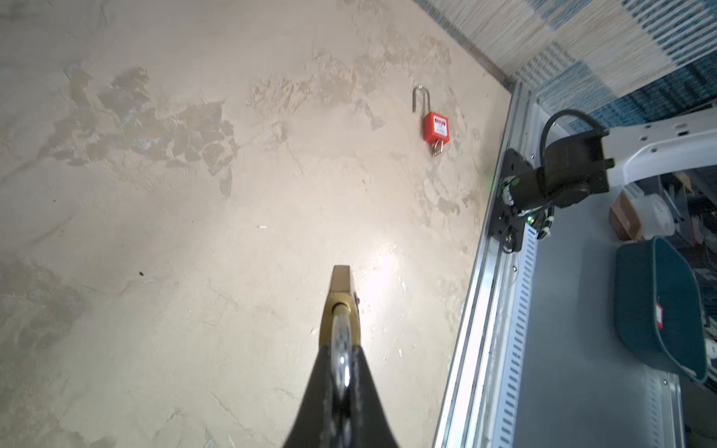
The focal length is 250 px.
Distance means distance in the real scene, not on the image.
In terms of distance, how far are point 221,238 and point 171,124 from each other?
0.137m

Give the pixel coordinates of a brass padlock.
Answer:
[340,302]

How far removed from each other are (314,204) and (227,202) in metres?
0.104

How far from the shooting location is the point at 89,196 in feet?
0.809

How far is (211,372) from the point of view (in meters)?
0.249

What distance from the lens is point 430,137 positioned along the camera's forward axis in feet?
1.401

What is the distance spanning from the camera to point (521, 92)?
60.1 cm

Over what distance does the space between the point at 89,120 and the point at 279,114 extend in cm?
19.8

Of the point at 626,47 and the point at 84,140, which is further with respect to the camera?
the point at 626,47

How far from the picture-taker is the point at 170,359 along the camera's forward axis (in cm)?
23.9

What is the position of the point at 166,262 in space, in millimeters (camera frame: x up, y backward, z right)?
(-44, -257, -181)

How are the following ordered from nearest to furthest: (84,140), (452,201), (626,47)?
(84,140), (452,201), (626,47)

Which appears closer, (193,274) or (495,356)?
(193,274)

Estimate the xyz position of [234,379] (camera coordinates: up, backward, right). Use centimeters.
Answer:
(-15.4, -25.4, -11.1)

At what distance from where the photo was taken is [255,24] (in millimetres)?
366

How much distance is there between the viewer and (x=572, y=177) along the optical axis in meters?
0.356

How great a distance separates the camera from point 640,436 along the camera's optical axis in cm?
45.1

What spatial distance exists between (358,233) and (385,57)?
0.314m
